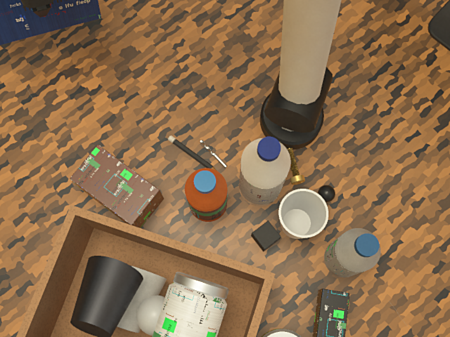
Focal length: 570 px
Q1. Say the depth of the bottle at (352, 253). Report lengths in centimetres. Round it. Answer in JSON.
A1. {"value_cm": 76}

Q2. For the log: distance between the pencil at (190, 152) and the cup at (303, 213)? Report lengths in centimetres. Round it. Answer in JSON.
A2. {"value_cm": 21}

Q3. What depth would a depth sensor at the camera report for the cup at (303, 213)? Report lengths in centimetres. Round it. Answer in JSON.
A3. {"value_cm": 91}

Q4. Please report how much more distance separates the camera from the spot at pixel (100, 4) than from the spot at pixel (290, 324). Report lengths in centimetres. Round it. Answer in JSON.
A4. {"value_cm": 14}

